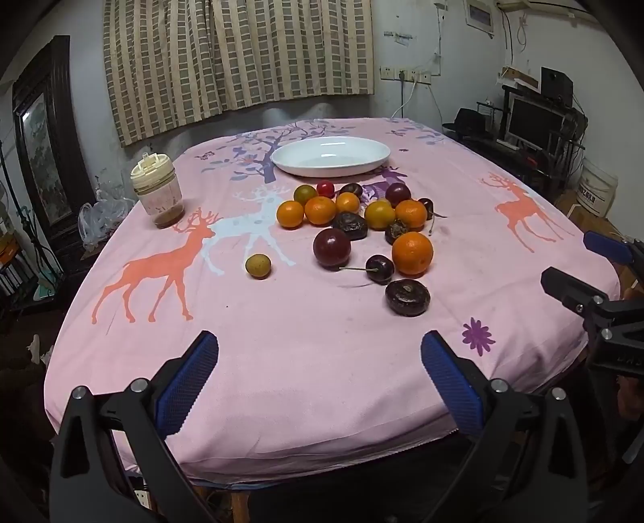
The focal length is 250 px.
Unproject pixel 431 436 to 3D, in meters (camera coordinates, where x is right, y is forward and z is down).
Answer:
(0.093, 0.153, 0.142)

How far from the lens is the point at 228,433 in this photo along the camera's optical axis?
0.469ft

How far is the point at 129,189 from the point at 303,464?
1438mm

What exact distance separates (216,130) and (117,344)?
1.279 meters

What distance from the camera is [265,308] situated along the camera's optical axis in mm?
238

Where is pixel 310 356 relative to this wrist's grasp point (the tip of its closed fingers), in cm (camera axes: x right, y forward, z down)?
(-0.6, 6.3, 4.0)

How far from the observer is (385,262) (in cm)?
24.5

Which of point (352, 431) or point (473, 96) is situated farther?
point (473, 96)

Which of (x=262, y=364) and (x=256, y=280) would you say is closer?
(x=262, y=364)

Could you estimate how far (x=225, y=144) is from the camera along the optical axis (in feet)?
2.363

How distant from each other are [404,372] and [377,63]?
4.919 feet

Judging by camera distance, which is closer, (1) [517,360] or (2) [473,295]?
(1) [517,360]

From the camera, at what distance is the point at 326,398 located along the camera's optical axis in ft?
0.536

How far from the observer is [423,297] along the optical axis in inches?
8.14

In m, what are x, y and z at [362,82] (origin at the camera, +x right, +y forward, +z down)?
(0.219, 0.993, -0.922)

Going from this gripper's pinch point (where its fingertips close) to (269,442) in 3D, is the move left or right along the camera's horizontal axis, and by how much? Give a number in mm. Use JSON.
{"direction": "left", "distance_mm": 34}

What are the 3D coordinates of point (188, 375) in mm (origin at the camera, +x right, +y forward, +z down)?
(-49, 78, 42)

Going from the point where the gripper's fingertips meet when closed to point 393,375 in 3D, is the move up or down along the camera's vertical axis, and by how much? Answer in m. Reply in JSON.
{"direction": "down", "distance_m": 0.050}

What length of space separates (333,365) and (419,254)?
13.6cm

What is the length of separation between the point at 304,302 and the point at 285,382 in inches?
3.34

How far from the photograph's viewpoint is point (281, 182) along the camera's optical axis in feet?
1.491

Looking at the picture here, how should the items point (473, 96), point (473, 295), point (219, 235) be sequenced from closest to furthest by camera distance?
1. point (473, 295)
2. point (219, 235)
3. point (473, 96)

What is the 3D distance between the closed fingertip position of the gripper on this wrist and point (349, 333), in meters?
0.086

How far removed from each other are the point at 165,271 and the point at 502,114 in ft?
6.287

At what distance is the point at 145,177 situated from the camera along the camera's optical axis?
0.310 meters

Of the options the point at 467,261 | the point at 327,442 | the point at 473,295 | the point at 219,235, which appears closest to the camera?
the point at 327,442

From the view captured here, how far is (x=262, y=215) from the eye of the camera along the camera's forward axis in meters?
0.372
